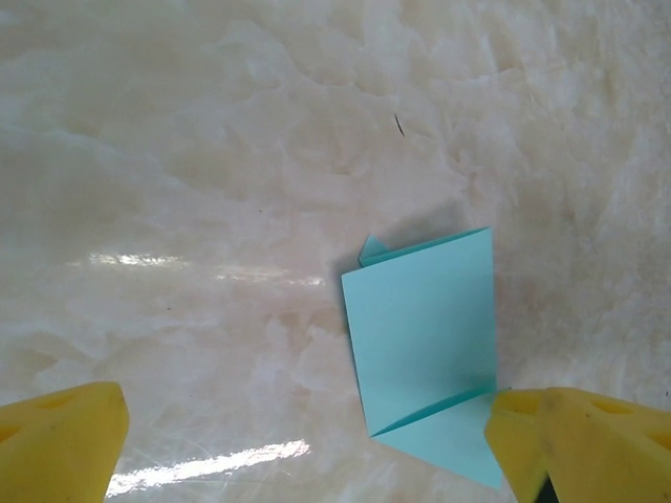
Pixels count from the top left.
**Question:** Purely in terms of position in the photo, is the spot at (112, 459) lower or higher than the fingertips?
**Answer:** lower

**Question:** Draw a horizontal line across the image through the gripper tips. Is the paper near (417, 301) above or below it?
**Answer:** above

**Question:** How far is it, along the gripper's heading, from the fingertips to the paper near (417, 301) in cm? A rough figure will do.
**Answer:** 12

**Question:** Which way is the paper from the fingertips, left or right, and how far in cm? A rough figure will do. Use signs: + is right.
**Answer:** 5

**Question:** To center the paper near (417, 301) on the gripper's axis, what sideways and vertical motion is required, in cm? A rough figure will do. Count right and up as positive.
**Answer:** 5, -5

